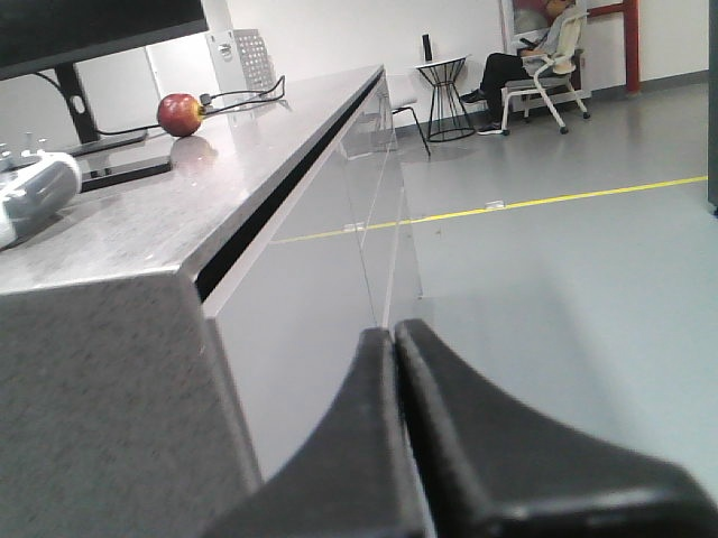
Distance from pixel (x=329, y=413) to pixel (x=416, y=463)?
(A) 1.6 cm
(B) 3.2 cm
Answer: A
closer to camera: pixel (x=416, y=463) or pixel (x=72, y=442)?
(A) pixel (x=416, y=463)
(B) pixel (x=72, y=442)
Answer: A
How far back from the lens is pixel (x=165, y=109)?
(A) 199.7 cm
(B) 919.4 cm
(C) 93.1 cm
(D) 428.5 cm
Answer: C
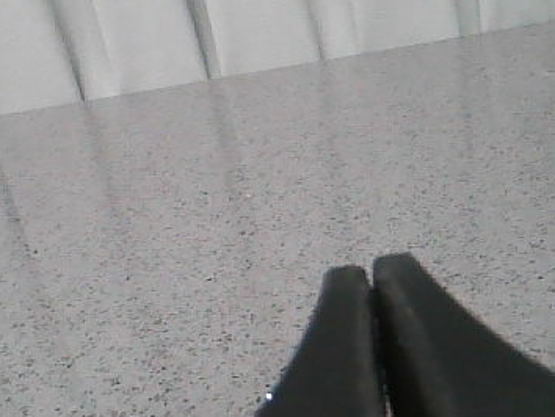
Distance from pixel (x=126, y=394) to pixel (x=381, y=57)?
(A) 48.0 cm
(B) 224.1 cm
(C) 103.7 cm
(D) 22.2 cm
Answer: A
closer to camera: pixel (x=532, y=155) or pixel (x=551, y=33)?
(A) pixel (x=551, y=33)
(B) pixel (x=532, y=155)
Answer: B
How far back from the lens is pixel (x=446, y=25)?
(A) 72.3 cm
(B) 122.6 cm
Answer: A
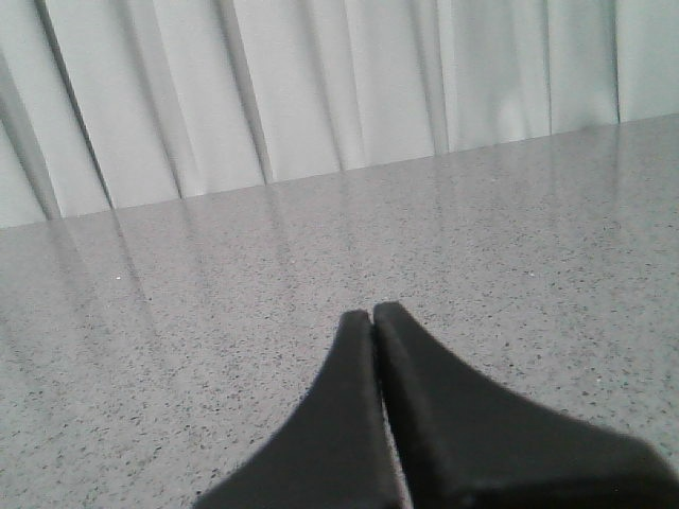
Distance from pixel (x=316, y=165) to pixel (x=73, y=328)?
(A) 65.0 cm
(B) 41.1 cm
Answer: B
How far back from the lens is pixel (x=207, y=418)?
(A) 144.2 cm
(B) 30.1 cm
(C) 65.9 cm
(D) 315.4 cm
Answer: B
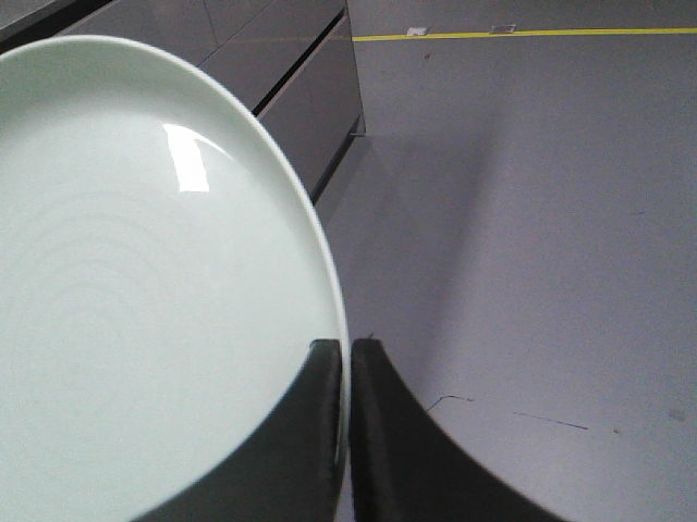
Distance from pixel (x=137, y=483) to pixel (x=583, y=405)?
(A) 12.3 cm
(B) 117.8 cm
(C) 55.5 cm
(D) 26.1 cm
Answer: B
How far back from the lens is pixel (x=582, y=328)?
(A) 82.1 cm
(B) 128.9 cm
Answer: B
